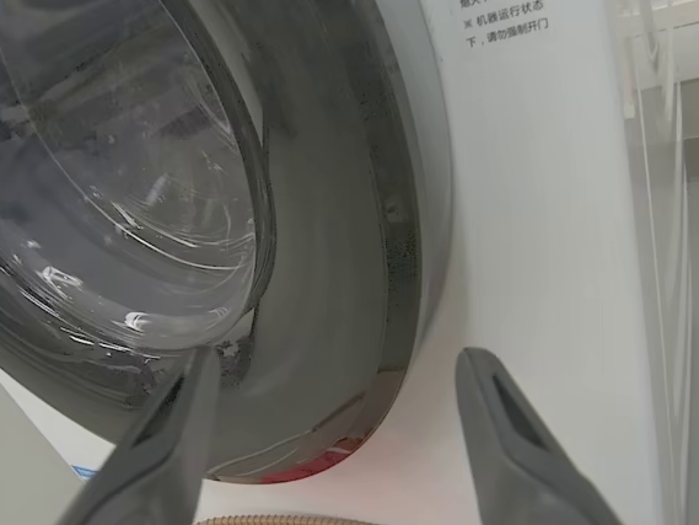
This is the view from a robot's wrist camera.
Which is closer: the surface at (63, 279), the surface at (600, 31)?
the surface at (600, 31)
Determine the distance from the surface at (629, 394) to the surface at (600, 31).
6.6 inches
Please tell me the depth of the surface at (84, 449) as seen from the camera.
23.8 inches
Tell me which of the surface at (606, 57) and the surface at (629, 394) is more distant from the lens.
the surface at (629, 394)
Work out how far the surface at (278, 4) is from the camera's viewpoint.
8.0 inches
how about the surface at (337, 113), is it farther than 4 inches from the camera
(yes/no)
yes
